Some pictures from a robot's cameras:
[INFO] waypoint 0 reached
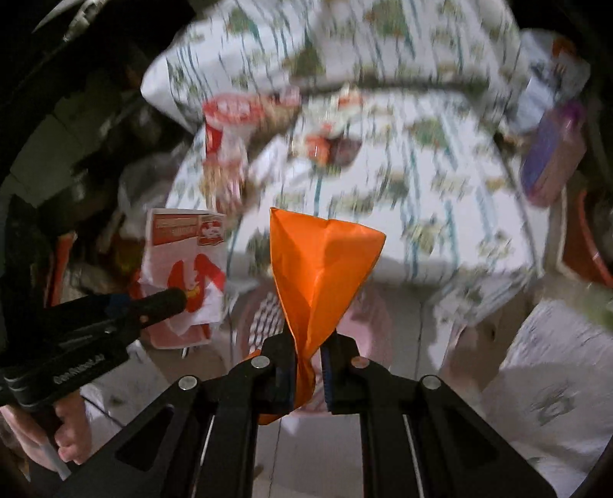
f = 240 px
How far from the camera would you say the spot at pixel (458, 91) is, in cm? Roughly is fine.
28

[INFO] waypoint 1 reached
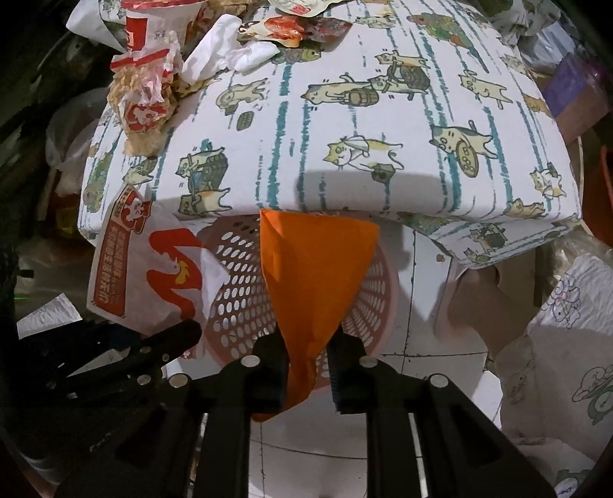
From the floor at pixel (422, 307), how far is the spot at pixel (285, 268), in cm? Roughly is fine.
41

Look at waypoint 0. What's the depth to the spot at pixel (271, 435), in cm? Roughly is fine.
47

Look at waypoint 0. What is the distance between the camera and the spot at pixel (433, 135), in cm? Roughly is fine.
26

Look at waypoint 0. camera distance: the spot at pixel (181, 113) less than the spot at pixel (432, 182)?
No

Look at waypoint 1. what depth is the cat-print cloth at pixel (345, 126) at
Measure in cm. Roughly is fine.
13

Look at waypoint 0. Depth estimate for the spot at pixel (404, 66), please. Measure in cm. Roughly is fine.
26

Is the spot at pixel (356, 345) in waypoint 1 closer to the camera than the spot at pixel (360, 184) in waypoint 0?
Yes

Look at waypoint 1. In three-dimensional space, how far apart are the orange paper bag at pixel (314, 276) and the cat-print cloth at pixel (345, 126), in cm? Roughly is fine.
10

